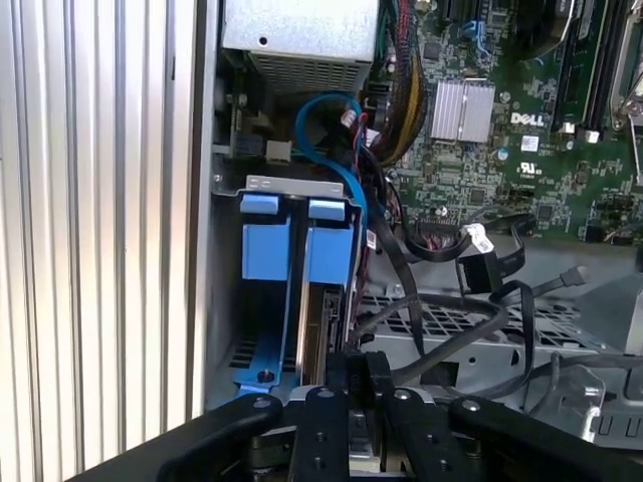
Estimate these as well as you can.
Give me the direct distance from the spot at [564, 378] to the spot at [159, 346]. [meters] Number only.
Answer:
0.319
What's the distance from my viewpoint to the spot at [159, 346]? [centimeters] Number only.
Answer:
36.2
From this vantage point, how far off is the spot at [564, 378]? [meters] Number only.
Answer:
0.220
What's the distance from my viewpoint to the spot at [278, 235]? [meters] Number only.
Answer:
0.184
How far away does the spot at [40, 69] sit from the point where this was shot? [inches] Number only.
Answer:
12.5
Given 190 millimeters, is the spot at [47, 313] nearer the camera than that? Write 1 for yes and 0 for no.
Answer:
0
